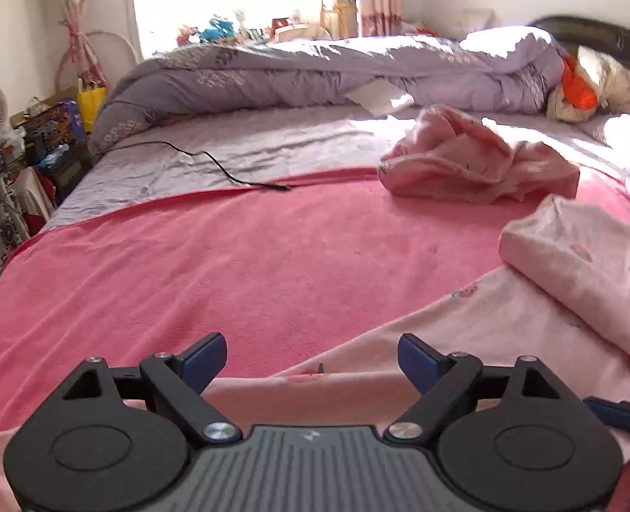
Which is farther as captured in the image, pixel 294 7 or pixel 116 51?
pixel 294 7

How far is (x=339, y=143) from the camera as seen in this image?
574mm

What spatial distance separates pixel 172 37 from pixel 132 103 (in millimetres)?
2230

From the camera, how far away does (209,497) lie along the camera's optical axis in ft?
0.131

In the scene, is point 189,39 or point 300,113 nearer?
point 300,113

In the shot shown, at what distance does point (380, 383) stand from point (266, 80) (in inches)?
34.34

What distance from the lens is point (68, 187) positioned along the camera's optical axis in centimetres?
140.2

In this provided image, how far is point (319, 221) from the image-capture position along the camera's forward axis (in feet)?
1.124

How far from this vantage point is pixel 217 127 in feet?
2.409

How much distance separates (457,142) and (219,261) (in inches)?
12.75

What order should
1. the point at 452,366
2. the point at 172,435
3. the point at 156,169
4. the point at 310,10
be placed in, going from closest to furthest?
the point at 172,435, the point at 452,366, the point at 156,169, the point at 310,10

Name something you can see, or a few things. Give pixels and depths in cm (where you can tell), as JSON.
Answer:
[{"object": "black cable", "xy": [279, 187]}, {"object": "lilac duvet", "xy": [313, 71], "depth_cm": 81.3}]

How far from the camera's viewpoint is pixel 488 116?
81.7 cm

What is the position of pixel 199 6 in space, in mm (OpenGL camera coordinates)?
(-1055, 2297, -2088)

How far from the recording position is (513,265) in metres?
0.250

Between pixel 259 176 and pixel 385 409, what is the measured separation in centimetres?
38.4

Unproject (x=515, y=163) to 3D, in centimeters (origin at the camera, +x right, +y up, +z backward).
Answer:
(28.5, 13.3, -37.3)

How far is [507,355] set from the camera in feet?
0.594
